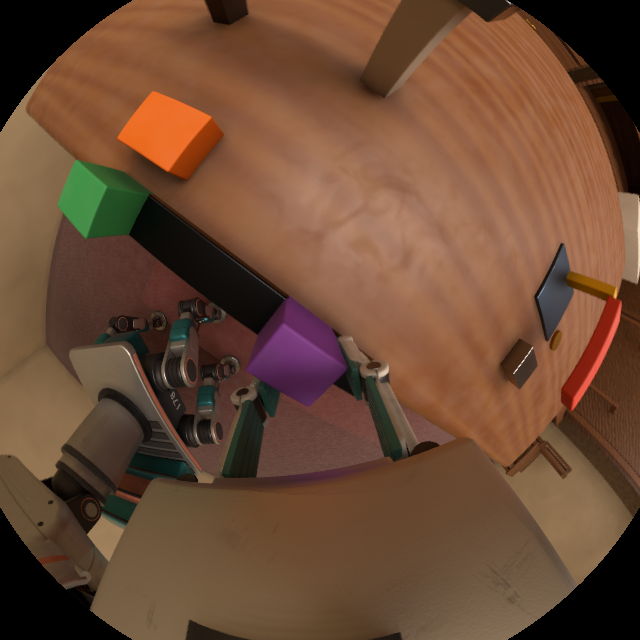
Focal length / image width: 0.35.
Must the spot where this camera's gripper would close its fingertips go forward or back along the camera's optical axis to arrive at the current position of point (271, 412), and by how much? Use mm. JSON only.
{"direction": "back", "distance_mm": 36}

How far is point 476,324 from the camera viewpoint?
0.212m

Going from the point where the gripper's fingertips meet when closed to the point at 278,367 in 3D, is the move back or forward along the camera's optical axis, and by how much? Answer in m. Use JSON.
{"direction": "back", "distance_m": 0.040}

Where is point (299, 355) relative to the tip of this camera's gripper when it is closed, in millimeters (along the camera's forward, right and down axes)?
(-42, -4, -16)

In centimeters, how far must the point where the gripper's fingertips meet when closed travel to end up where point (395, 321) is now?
9.0

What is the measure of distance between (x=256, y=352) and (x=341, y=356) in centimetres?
5.4

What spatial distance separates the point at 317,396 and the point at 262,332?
0.061 metres

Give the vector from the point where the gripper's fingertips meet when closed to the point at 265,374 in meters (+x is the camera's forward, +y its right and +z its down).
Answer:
(-0.039, -0.025, -0.003)

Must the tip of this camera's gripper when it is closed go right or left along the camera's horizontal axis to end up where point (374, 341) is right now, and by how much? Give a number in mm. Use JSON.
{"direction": "right", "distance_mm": 58}

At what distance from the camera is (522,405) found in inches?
11.90

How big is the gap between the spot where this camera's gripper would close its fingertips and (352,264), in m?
0.089

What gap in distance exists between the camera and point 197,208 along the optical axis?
14.7cm

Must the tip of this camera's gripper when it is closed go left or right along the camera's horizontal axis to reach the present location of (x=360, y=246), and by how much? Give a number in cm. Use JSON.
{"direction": "right", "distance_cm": 4.0}

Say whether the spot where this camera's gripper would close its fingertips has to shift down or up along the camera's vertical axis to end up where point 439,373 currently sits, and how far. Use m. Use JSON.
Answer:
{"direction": "down", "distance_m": 0.026}

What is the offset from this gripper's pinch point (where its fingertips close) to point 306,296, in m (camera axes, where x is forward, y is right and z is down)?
(0.014, -0.004, -0.055)

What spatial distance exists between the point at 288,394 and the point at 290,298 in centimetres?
7.5

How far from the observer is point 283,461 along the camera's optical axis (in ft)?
4.266

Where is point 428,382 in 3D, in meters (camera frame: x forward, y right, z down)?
(0.232, 0.126, 0.073)

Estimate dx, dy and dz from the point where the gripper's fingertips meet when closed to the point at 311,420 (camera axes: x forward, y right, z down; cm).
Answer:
(100.3, -4.0, 53.0)

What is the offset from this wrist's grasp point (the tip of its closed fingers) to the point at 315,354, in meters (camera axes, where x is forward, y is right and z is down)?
(-0.041, 0.005, -0.016)
